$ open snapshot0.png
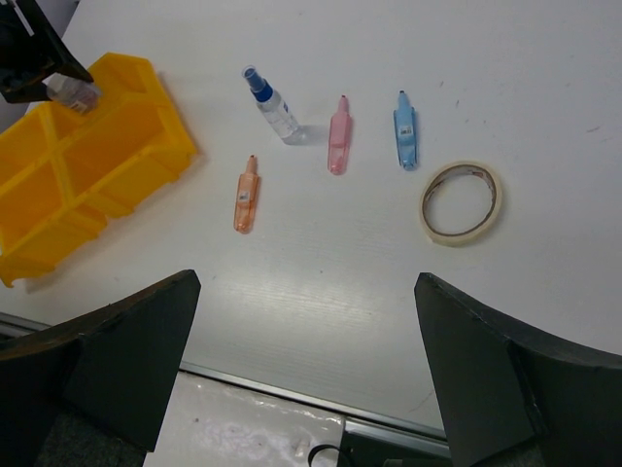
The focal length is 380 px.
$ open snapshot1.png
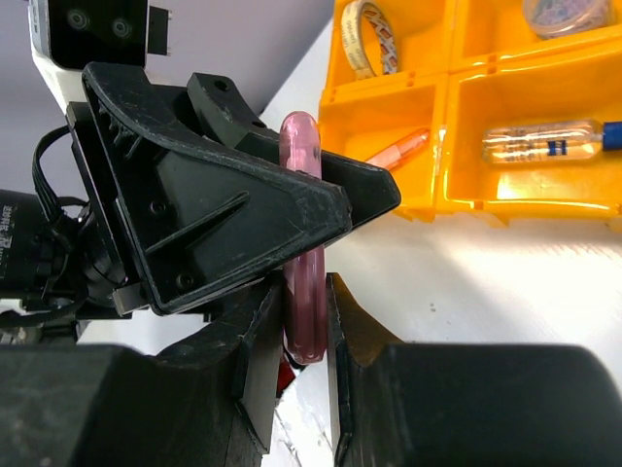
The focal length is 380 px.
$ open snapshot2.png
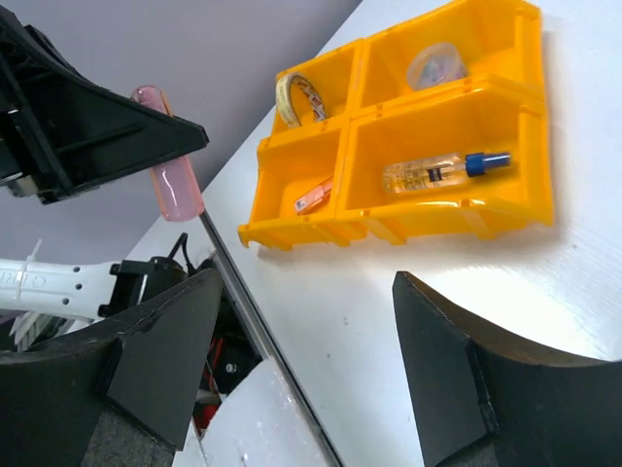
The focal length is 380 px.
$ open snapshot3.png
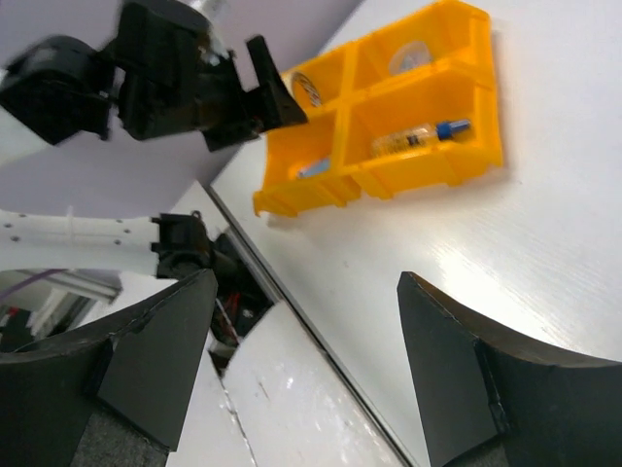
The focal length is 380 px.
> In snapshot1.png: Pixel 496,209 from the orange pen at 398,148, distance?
156 millimeters
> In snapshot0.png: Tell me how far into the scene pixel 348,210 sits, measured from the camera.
468 millimeters
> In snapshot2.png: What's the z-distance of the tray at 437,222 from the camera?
345 millimeters
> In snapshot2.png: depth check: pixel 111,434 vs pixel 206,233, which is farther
Pixel 206,233
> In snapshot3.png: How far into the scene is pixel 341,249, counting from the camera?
508 millimeters
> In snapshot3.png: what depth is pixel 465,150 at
388 millimeters
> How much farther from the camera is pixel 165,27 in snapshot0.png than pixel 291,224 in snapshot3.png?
125 millimeters
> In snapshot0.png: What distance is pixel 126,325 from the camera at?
96 millimeters
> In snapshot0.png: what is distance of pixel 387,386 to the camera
389 millimeters
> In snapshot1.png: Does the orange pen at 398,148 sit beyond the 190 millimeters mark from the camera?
Yep
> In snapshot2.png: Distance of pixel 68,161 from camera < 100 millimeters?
Nope
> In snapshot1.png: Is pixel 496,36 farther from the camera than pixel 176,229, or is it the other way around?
Pixel 496,36
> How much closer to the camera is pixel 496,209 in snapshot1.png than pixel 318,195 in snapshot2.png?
202 millimeters
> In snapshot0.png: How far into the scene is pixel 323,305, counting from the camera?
438 millimeters
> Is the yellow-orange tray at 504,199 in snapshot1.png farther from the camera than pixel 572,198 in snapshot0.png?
Nope
